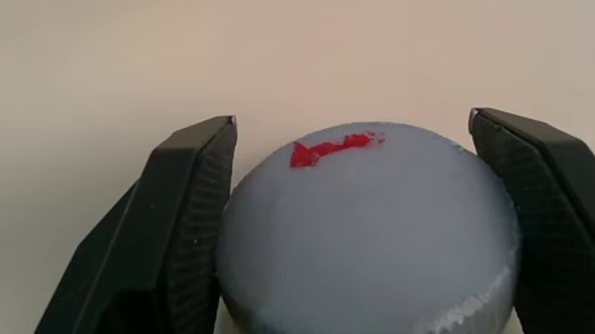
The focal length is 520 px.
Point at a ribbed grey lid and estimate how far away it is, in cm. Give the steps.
Position in the image: (369, 240)
Edge pixels: (218, 257), (518, 257)
Size in pixels = 518 - 218 = 300 px
Real size ~ 4.3 cm
Depth = focal length * real size / size in pixels = 520 * 4.3 / 300 = 7.5 cm
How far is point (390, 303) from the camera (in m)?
0.064
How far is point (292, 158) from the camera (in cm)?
8.7
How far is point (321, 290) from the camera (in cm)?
6.7
